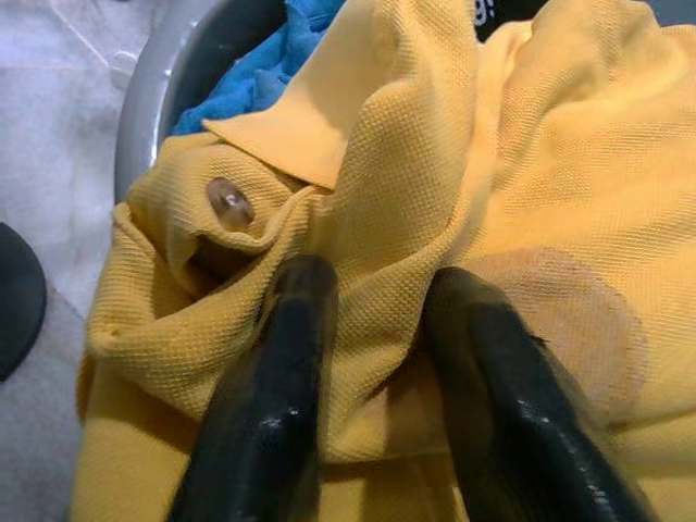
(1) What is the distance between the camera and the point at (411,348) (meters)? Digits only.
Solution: 0.094
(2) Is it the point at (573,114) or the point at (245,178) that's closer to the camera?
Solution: point at (245,178)
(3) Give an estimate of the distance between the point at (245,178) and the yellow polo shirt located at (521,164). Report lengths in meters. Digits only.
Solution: 0.074
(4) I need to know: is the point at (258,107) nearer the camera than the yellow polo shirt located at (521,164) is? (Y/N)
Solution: N.
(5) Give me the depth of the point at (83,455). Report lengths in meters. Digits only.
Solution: 0.089
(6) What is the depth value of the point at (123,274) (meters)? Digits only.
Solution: 0.097
